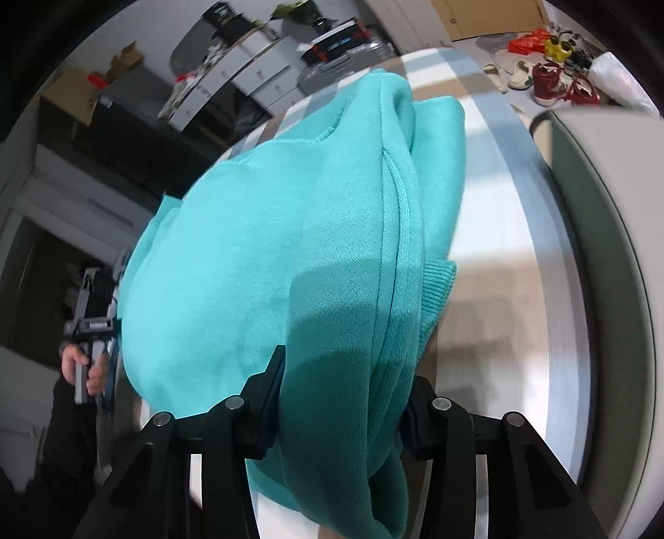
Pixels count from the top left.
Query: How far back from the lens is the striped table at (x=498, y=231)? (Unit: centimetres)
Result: 13.0 centimetres.
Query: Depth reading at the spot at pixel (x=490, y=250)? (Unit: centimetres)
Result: I'd say 13.0 centimetres.
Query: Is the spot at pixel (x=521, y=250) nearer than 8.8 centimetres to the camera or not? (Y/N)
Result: N
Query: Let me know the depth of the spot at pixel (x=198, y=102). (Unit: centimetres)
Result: That's 106.2 centimetres.
